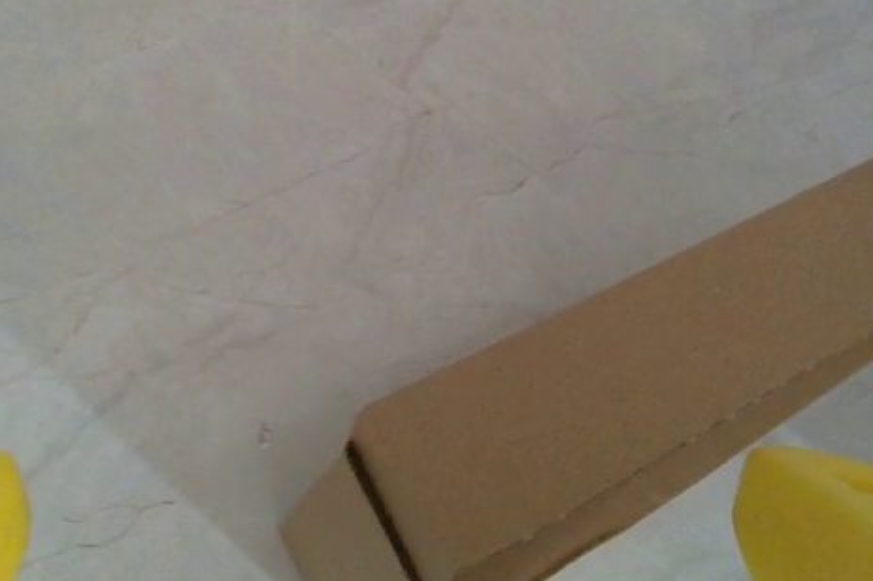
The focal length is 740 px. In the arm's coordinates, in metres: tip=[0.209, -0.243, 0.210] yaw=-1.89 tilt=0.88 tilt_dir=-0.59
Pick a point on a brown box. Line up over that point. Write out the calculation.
Brown box: at (483, 476)
Going straight down, the gripper lands at: (210, 503)
Gap right in the picture ≈ 0.036 m
Gap up in the picture ≈ 0.003 m
Picture right, in the arm's axes = (cos(yaw), sin(yaw)) = (cos(-1.89), sin(-1.89)) = (-0.314, -0.949)
Picture up, in the arm's axes = (-sin(yaw), cos(yaw)) = (0.949, -0.314)
Move = gap right × picture right + gap up × picture up = 0.036 × (-0.314, -0.949) + 0.003 × (0.949, -0.314) = (-0.008, -0.035) m
Target = tip + move = (0.209, -0.243) + (-0.008, -0.035) = (0.201, -0.278) m
Distance to move = √((-0.008)² + (-0.035)²) = 0.036 m
Lined up before moving (within 0.02 m)? 0.036 ≥ 0.02, so no
